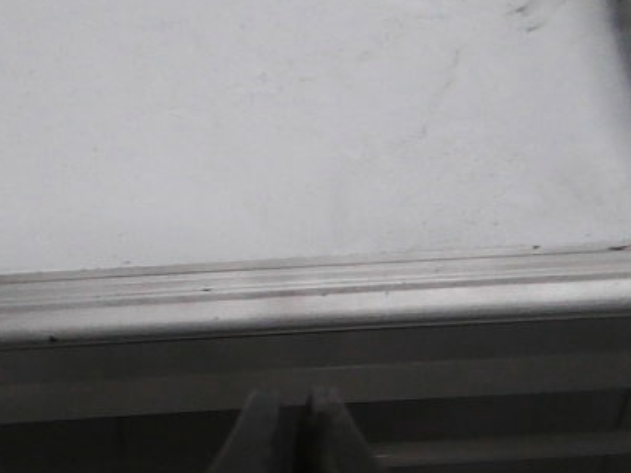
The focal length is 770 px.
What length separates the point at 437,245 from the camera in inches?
8.71

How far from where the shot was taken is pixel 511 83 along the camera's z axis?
227mm

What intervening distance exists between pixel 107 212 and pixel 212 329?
0.04 metres

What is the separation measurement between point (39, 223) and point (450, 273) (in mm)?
116

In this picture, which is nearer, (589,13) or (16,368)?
(16,368)

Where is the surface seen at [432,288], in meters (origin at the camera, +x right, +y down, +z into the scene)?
(0.033, 0.015, 0.220)

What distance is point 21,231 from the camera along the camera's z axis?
0.702ft

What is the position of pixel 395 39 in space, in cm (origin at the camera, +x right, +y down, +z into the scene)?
(2.3, -5.7, 22.5)

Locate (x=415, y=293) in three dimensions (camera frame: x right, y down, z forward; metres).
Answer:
(0.028, 0.016, 0.219)

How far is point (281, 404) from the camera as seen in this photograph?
0.11 metres

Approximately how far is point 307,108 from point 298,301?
0.182 ft

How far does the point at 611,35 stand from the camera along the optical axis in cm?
23.0

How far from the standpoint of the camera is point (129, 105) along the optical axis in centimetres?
21.8

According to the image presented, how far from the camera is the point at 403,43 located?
0.23 m

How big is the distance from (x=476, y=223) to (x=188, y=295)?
0.277 ft

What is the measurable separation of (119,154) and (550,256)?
0.413 feet

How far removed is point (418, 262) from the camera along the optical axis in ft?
0.72

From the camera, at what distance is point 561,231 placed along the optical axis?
8.83 inches

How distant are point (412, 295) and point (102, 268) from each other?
8.7 cm
